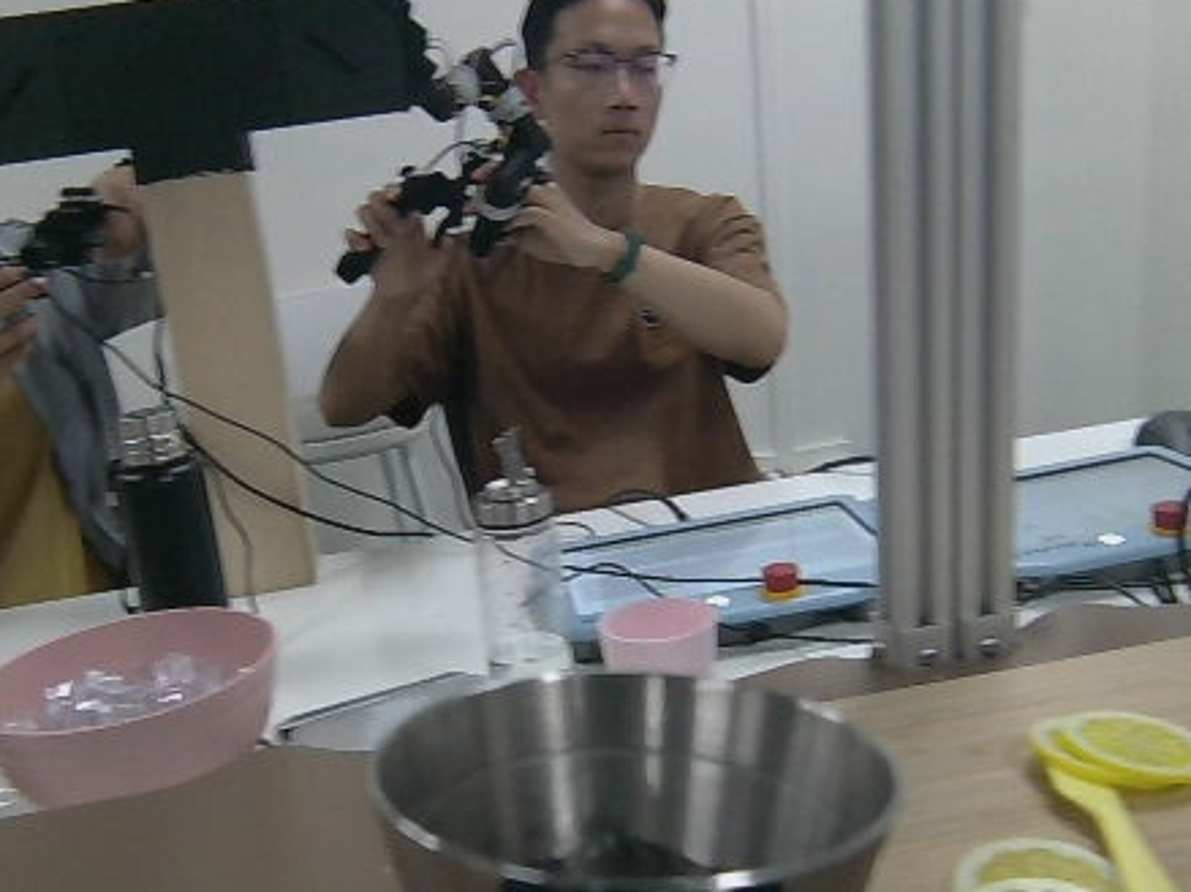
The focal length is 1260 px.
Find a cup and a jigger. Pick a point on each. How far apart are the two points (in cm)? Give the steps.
Cup: at (664, 635), depth ≈ 82.9 cm
Jigger: at (634, 855), depth ≈ 17.2 cm
Offset across the image ≈ 8.3 cm
Depth offset = 82.9 − 17.2 = 65.7 cm
Total distance = √(offset across the image² + depth offset²) = √(8.3² + 65.7²) = 66.2 cm
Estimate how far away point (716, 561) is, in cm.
106.1
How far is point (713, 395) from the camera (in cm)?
162.3
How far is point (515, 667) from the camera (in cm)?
87.3
